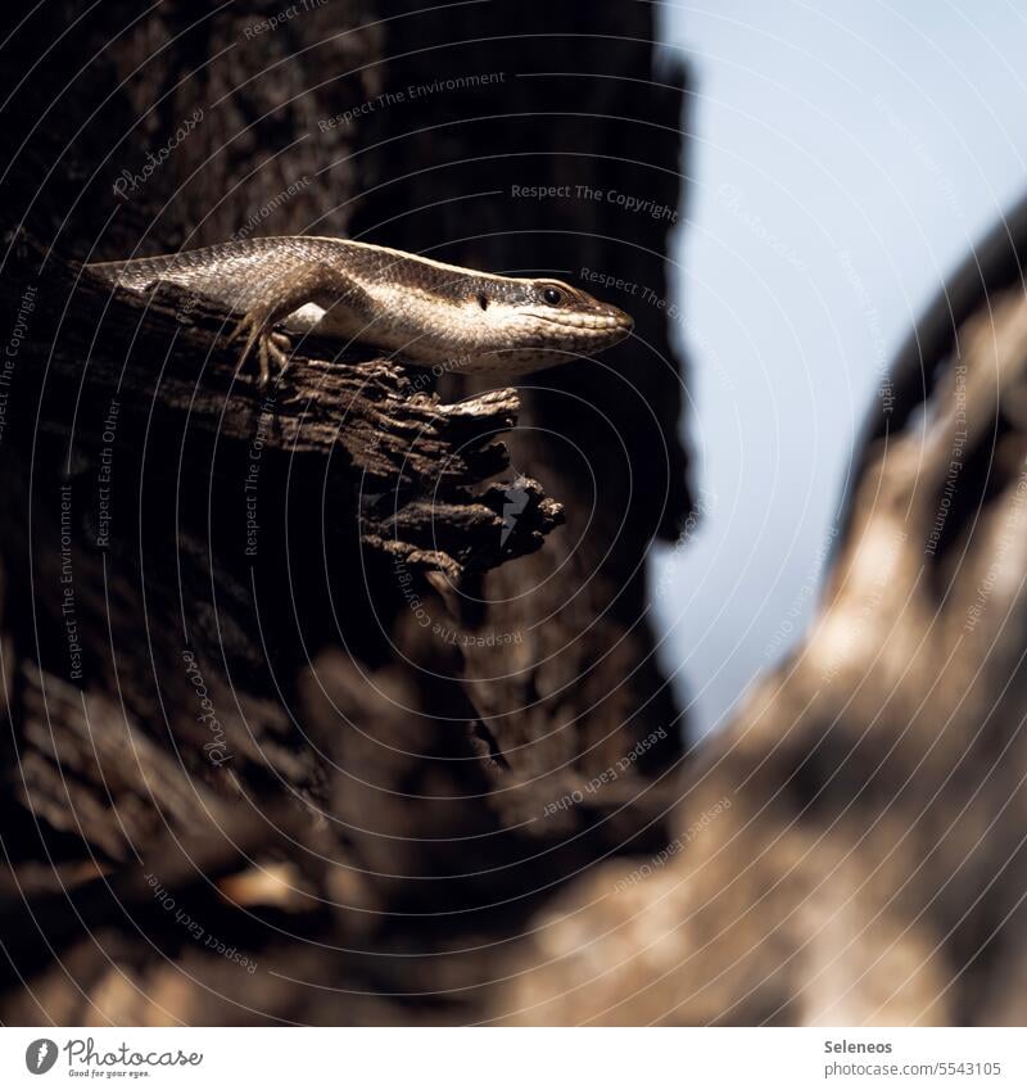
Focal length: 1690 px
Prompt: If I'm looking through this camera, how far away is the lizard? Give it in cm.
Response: 21.6 centimetres.

